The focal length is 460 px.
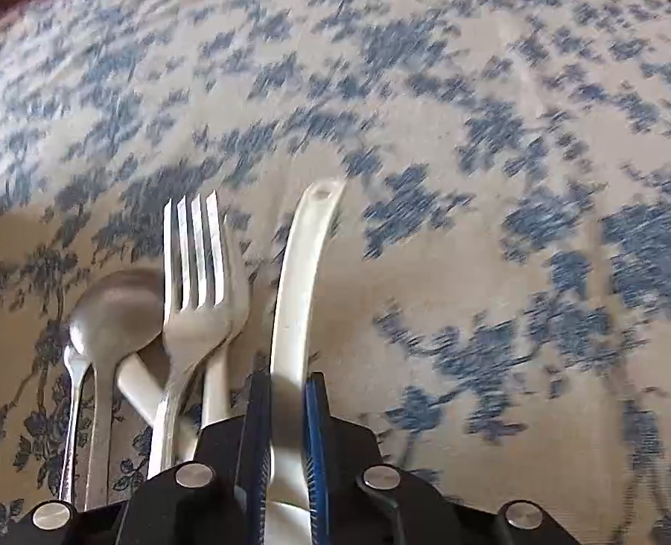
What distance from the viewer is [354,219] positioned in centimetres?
19.1

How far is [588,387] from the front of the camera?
0.453 feet

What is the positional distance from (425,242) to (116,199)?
0.15 m

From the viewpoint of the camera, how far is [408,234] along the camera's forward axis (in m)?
0.18

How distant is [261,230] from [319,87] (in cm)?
11.3

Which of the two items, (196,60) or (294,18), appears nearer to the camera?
(196,60)

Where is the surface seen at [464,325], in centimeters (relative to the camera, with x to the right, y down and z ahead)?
(4.6, 1.9, 15.8)

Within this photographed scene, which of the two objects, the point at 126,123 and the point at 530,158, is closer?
the point at 530,158

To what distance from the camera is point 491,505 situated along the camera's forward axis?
0.12 m

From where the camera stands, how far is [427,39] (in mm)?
287

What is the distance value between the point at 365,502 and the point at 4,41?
0.72 metres

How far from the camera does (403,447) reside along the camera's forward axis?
0.442 feet

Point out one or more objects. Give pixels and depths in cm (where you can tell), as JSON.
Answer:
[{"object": "white ceramic spoon", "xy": [301, 279]}, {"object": "fork", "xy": [196, 287], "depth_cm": 16.2}]

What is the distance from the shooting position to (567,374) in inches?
5.61

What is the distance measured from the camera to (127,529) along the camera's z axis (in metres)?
0.06

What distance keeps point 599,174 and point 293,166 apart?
0.502 ft

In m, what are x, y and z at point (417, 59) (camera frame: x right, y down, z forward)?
(0.055, -0.136, 0.270)

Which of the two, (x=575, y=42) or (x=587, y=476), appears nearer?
(x=587, y=476)
